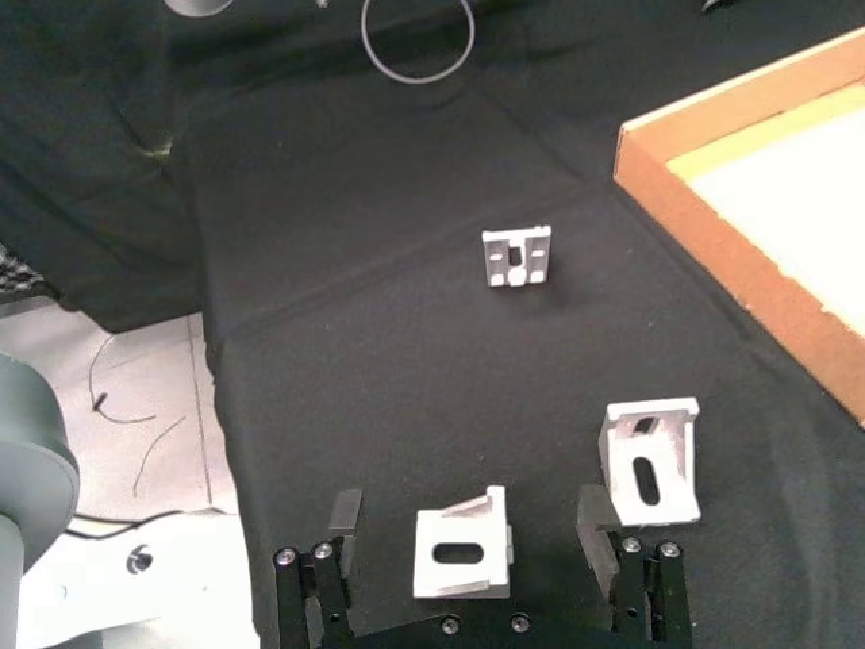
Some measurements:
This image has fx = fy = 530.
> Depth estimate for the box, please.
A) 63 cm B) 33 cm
B
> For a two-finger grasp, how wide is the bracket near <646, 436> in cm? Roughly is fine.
4 cm.
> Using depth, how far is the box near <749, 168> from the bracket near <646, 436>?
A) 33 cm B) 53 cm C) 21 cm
C
